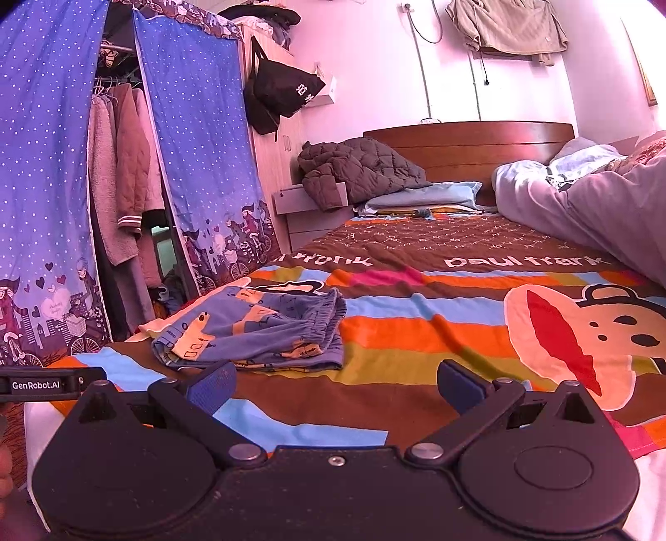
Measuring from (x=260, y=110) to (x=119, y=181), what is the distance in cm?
88.6

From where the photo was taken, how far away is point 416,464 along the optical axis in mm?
52

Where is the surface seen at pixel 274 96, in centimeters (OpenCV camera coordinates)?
(-31.4, -94.0, 131.4)

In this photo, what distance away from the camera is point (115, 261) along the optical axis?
2.497ft

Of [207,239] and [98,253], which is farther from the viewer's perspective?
[207,239]

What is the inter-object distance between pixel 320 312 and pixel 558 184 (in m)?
1.245

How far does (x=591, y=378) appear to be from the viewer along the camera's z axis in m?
0.217

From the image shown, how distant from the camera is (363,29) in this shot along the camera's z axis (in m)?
1.664

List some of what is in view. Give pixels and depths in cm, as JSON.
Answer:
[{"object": "grey duvet", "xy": [591, 217], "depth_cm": 55.2}, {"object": "headboard", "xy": [466, 146], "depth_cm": 168.0}, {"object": "bedspread", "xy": [416, 333], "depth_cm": 37.3}, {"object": "pants", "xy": [254, 333], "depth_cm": 33.4}]

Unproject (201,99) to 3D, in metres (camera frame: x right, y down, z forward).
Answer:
(-0.563, -0.776, 1.028)

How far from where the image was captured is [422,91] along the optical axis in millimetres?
1725

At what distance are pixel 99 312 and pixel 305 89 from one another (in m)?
1.378

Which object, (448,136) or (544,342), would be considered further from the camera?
(448,136)

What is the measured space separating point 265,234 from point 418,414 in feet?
4.264

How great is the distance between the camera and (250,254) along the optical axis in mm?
1277

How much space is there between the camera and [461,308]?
1.401 feet

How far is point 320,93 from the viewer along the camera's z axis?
180.0 centimetres

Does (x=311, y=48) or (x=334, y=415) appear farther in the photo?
(x=311, y=48)
